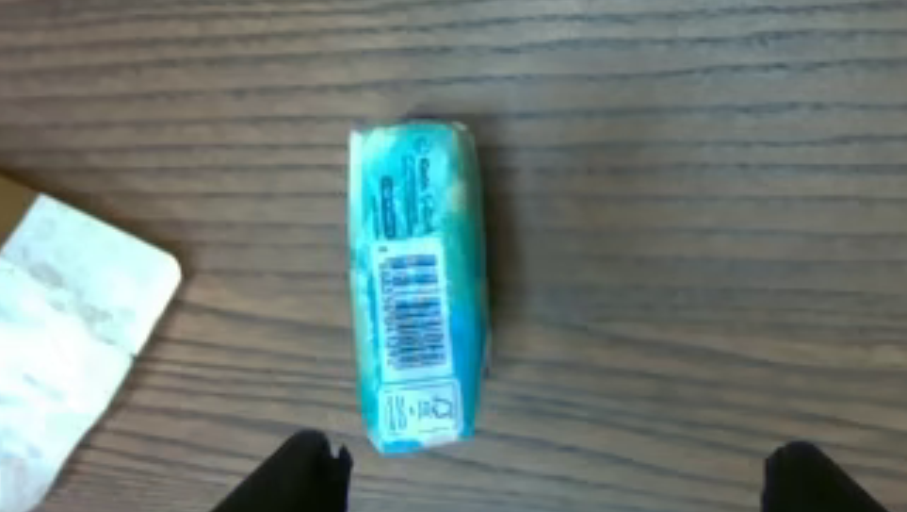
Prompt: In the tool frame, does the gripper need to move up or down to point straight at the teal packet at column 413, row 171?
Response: down

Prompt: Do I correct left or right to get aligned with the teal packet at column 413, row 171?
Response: left

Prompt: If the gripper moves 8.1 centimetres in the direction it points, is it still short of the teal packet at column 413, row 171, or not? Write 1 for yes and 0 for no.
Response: 1

